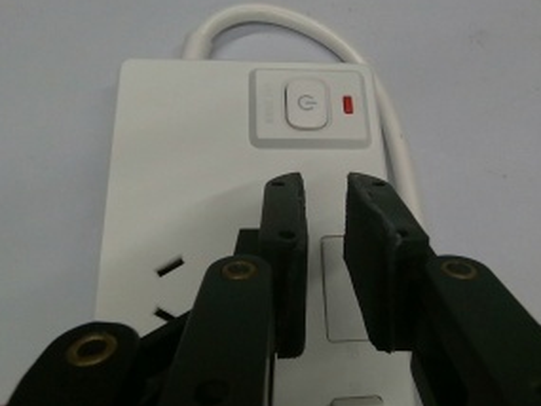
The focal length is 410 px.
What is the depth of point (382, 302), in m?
0.080
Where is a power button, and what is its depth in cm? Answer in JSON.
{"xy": [306, 90], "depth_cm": 13.4}
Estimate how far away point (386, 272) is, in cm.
7.8
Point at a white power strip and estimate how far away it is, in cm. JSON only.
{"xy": [224, 124], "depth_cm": 13.0}
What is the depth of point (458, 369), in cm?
6.0
